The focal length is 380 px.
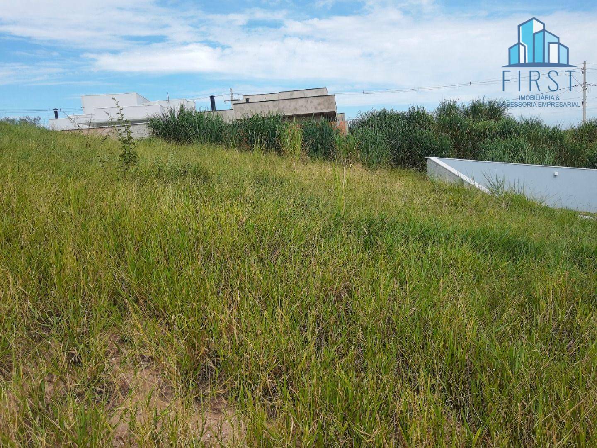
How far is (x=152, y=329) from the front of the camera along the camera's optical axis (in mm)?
1877

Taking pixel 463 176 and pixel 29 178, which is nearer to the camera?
pixel 29 178

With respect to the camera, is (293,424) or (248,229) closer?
(293,424)

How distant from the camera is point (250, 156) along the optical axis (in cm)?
805

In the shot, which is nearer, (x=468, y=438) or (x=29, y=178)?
(x=468, y=438)

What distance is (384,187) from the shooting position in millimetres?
6332

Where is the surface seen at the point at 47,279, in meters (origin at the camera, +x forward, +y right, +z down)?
(2.25, -1.48, 0.33)

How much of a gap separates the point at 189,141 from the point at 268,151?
2427 mm

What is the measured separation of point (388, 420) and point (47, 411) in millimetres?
1317

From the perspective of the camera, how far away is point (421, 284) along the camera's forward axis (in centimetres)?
241

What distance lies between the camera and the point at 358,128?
443 inches

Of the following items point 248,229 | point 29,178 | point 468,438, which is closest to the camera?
point 468,438

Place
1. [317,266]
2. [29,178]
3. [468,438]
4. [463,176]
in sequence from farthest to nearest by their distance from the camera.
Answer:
[463,176], [29,178], [317,266], [468,438]

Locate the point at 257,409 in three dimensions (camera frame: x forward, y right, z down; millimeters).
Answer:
(1454, -156, 707)

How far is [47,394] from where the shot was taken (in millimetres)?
1615

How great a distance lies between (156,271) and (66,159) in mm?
3725

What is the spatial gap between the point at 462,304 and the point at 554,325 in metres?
0.55

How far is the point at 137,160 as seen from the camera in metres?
4.77

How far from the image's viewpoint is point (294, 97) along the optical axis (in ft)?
60.6

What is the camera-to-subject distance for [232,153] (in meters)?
8.22

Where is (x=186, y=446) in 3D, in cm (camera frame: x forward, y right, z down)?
(133, -39, 77)

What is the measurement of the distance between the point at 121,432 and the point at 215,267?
109 centimetres

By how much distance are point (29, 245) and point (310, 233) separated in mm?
1938
